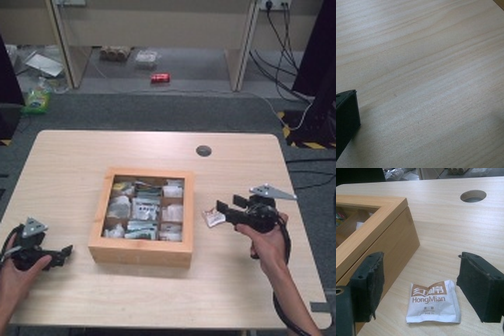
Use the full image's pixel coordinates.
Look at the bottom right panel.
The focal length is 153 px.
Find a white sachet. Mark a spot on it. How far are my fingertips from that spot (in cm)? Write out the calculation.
Where the fingertips would meet: pixel (419, 260), depth ≈ 11.2 cm
White sachet: pixel (433, 302), depth ≈ 16.7 cm
Forward = object depth − fingertip depth = 16.7 − 11.2 = 5.5 cm
Right of the fingertips ≈ 1.9 cm
Down from the fingertips ≈ 4.8 cm
Distance = √(forward² + right² + down²) = √(5.5² + 1.9² + 4.8²) = 7.5 cm
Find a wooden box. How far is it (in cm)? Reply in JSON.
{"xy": [365, 234], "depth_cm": 16.1}
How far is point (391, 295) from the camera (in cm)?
20.3
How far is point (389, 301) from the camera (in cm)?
19.8
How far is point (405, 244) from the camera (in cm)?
21.7
